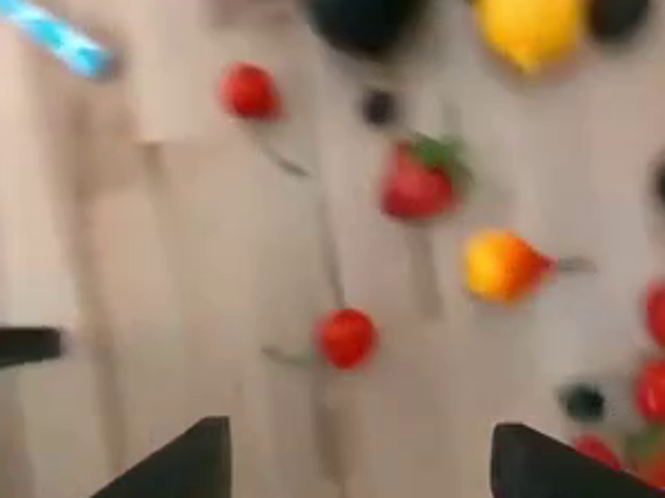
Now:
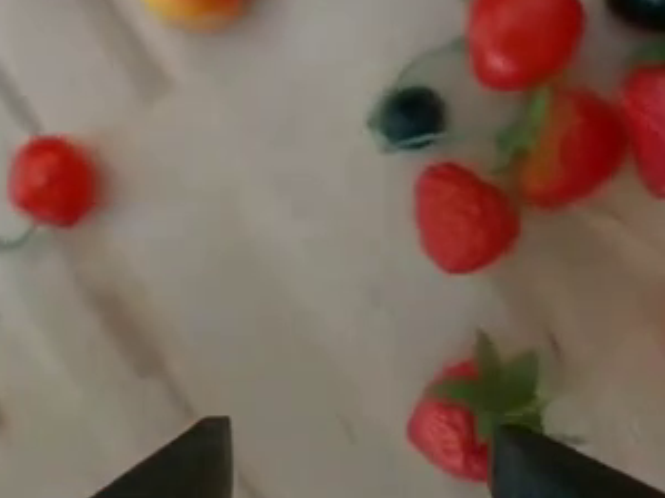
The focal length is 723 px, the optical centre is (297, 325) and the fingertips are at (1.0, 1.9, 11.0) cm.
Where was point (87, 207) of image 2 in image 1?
[356, 362]
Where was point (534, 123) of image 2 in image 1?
[657, 440]
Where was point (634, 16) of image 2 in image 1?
out of view
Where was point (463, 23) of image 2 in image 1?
[634, 370]
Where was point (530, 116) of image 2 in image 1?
[656, 436]
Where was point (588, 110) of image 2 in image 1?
out of view
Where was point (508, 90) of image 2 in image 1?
[651, 417]
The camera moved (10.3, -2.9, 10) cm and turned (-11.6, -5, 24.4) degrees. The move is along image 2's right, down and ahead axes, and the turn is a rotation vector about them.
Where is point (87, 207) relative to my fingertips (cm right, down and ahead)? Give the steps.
Match in image 1: (356, 362)
Lens distortion: small
With the camera's turn undone = (356, 362) rotated by (11.6, 5, -24.4) degrees = (399, 177)
Parallax in x = 399 - 87 = 312 px
Pixels from centre = 399 - 297 = 102 px
Depth = (focal length * move right - pixels from centre * move ahead) / parallax = (723 * 10.3 - 102 * 10) / 312 = (7446.9 - 1020) / 312 = 6426.9 / 312 = 20.6 cm
Right of the camera = (x - centre x) * depth / focal length = (87 - 297) * 20.6 / 723 = -6.0 cm
Down from the camera = (y - centre y) * depth / focal length = (207 - 325) * 20.6 / 723 = -3.4 cm
From the fingertips = (right, down, depth) - fingertips = (-6.0, -3.4, 20.6) - (1.0, 1.9, 11.0) = (-7.0, -5.3, 9.6) cm
Between the fingers? no
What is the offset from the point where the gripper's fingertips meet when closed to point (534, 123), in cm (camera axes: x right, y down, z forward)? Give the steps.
Match in image 1: (657, 440)
Lens distortion: small
With the camera's turn undone = (657, 440) rotated by (11.6, 5, -24.4) degrees = (727, 117)
Parallax in x = 727 - 534 = 193 px
Pixels from centre = 727 - 297 = 430 px
Depth = (focal length * move right - pixels from centre * move ahead) / parallax = (723 * 10.3 - 430 * 10) / 193 = (7446.9 - 4300) / 193 = 3146.9 / 193 = 16.3 cm
Right of the camera = (x - centre x) * depth / focal length = (534 - 297) * 16.3 / 723 = 5.3 cm
Down from the camera = (y - centre y) * depth / focal length = (123 - 325) * 16.3 / 723 = -4.6 cm
From the fingertips = (right, down, depth) - fingertips = (5.3, -4.6, 16.3) - (1.0, 1.9, 11.0) = (4.3, -6.5, 5.3) cm
Between the fingers? no
